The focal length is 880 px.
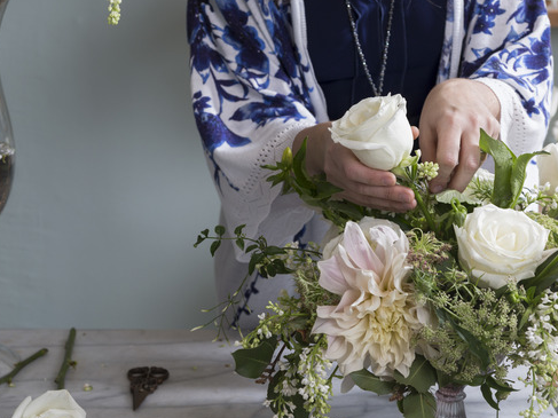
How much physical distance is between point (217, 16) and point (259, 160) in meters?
0.22

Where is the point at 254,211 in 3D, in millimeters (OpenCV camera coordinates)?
(-29, 3, 1071)

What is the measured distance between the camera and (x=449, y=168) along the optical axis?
80cm

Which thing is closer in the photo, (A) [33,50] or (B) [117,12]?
(B) [117,12]

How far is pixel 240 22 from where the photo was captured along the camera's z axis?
3.69ft

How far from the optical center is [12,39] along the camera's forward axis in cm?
174

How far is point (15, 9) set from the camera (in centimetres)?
172

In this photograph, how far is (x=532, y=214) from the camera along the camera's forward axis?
705mm

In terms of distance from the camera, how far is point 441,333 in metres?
0.66

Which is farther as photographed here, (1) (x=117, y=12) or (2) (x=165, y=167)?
(2) (x=165, y=167)

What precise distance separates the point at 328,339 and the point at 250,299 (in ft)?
1.63

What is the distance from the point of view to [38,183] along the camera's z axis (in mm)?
1817

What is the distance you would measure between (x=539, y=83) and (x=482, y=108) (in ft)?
0.68

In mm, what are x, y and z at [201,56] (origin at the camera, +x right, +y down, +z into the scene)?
(-100, -196, 1134)

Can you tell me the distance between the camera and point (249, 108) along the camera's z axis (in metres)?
1.10

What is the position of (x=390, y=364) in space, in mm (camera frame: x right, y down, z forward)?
(88, 123, 703)

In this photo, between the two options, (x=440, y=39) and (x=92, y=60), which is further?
(x=92, y=60)

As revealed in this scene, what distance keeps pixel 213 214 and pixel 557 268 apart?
125cm

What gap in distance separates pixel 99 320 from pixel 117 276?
108 mm

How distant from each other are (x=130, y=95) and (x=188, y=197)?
244mm

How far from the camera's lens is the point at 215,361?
100 cm

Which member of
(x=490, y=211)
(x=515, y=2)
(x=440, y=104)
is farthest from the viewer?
(x=515, y=2)

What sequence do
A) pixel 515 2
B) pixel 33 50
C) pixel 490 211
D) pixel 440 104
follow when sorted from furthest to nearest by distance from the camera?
pixel 33 50 > pixel 515 2 > pixel 440 104 > pixel 490 211
